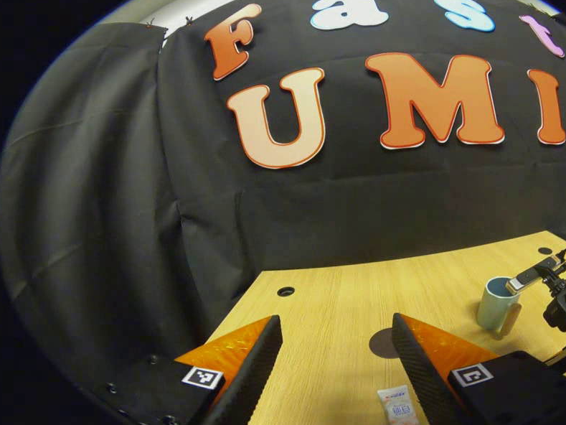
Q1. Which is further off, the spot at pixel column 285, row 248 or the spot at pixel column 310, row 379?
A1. spot at pixel column 285, row 248

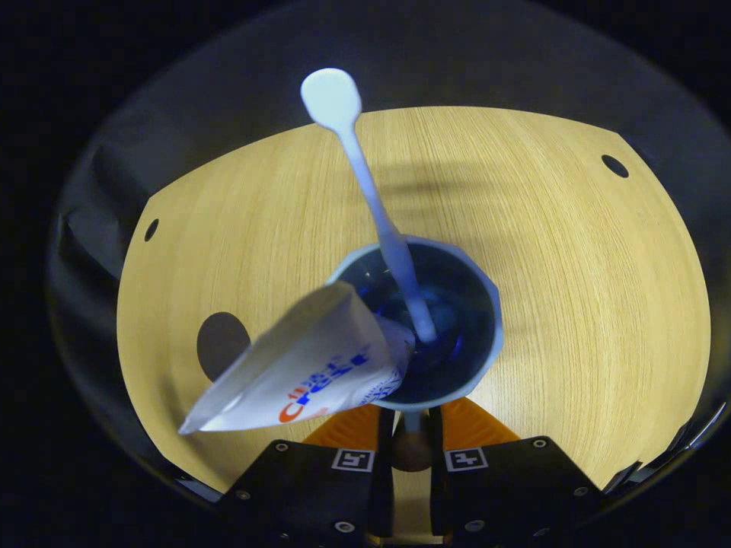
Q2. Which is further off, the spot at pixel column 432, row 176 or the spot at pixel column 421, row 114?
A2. spot at pixel column 421, row 114

